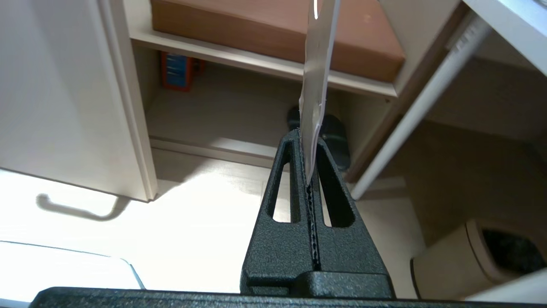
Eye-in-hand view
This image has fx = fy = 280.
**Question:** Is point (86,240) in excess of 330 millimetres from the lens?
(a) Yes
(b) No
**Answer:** (a) Yes

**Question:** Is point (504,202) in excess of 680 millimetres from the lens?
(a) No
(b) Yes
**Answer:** (b) Yes

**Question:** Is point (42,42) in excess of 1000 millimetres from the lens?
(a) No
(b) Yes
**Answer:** (a) No

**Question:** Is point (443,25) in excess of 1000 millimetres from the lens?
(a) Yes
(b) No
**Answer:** (b) No

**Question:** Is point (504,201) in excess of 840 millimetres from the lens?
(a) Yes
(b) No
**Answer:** (a) Yes

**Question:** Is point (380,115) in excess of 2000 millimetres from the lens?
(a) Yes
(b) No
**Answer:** (b) No

